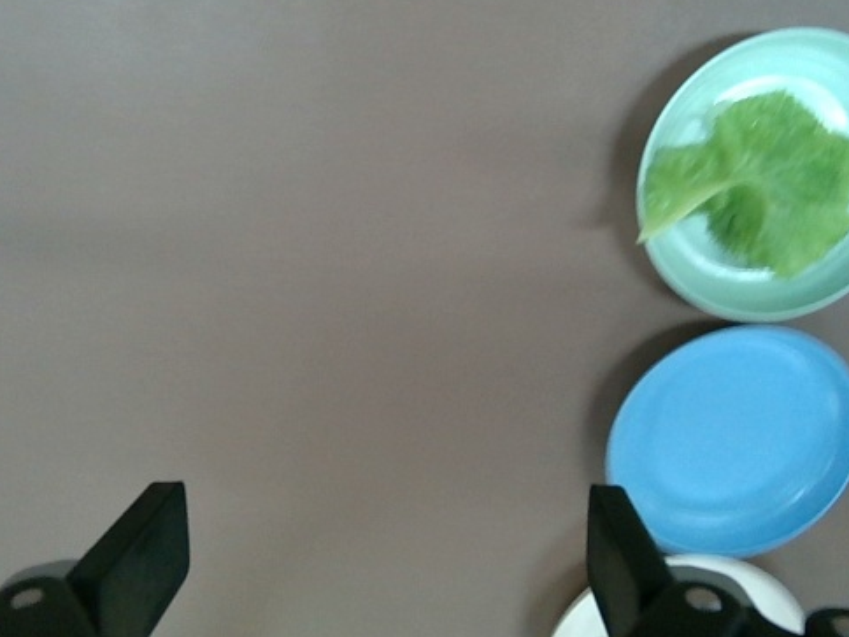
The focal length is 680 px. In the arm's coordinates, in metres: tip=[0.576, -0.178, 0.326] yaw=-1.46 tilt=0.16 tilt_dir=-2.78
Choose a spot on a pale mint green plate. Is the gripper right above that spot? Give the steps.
Pale mint green plate: pixel (839, 74)
Where the gripper would land: (397, 241)
Error right in the picture ≈ 0.300 m
Error up in the picture ≈ 0.111 m
Picture right, in the arm's axes = (cos(yaw), sin(yaw)) = (cos(-1.46), sin(-1.46)) = (0.111, -0.994)
Picture up, in the arm's axes = (-sin(yaw), cos(yaw)) = (0.994, 0.111)
Move = error right * picture right + error up * picture up = 0.300 * (0.111, -0.994) + 0.111 * (0.994, 0.111) = (0.144, -0.286) m
Target = tip + move = (0.576, -0.178) + (0.144, -0.286) = (0.720, -0.464) m
Length of the move = sqrt(0.144^2 + (-0.286)^2) = 0.320 m
Lined up (within 0.02 m)? 0.320 >= 0.02, so no
